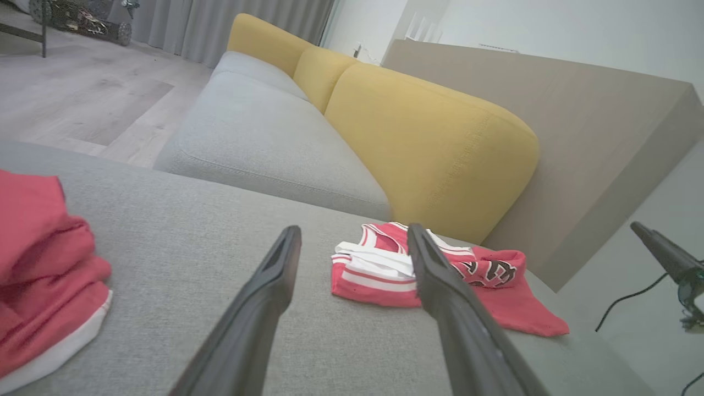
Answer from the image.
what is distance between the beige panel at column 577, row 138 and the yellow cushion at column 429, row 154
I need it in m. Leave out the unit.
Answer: 0.405
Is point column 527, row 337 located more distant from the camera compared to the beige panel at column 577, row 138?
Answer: Nope
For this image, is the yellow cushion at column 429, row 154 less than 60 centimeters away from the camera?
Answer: Nope
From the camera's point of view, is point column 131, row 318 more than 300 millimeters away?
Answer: Nope
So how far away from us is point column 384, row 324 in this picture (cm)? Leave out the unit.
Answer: 27.7
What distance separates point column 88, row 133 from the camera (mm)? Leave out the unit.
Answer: 988
